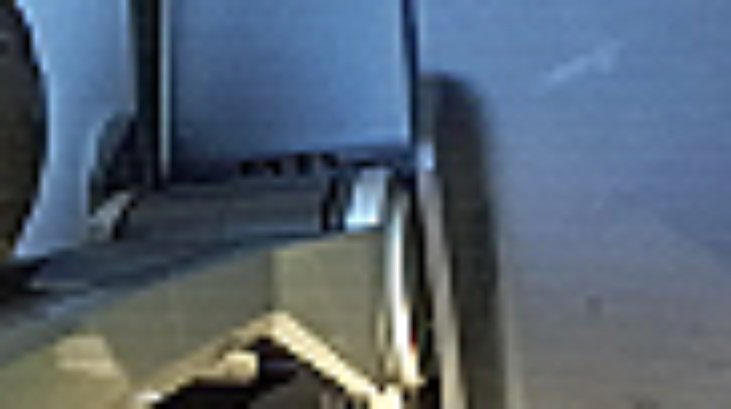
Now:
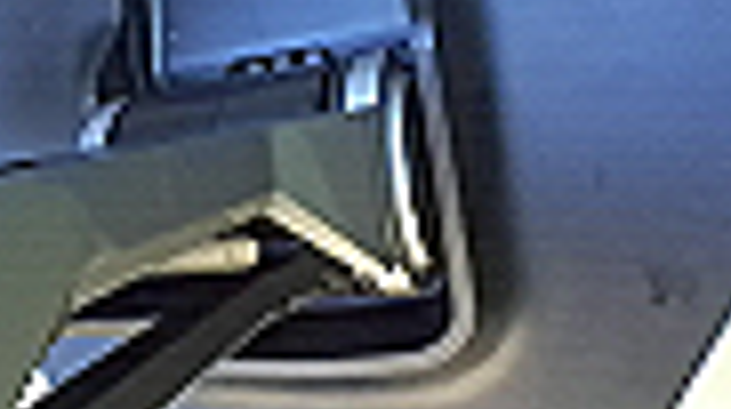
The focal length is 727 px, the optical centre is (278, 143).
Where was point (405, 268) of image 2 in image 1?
[397, 388]
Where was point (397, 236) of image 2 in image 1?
[391, 357]
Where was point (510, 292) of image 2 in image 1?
out of view
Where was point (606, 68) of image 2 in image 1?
[602, 199]
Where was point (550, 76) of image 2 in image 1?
[547, 202]
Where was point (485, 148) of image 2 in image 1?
[482, 269]
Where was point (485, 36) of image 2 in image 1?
[486, 159]
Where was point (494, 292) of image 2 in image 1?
out of view
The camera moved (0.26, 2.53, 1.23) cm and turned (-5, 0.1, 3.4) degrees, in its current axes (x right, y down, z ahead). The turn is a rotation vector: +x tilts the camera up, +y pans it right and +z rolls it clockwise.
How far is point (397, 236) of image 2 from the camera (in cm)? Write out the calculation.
In image 1: (391, 357)
Lens distortion: small
With the camera's turn undone = (391, 357) rotated by (5, -0.1, -3.4) degrees = (398, 283)
Parallax in y = 283 − 236 = 47 px
Pixels from centre = 283 − 143 = 140 px
Depth = (focal length × move down − pixels from centre × move ahead) ÷ parallax = (727 × 2.53 − 140 × 1.23) ÷ 47 = (1839.31 − 172.2) ÷ 47 = 1667.11 ÷ 47 = 35.5 cm
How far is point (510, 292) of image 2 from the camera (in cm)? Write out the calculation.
In image 1: out of view, so can't triangulate
Estimated depth ≈ 39.5 cm
